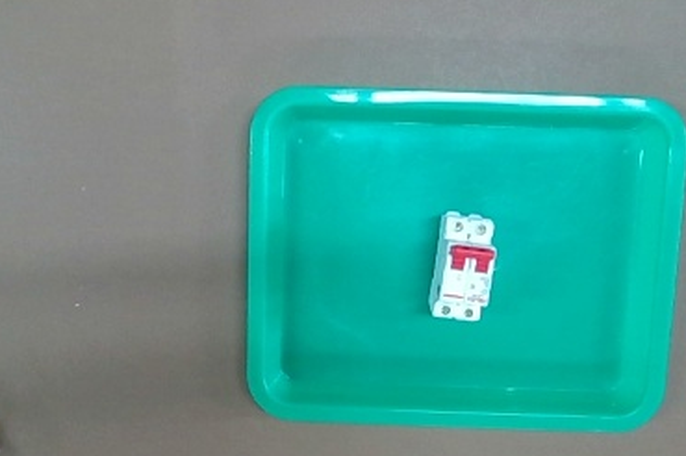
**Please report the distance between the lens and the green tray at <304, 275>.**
0.589 metres

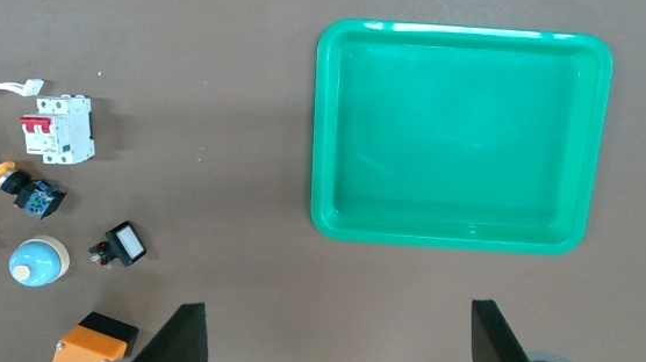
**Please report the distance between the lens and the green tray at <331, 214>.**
0.560 metres

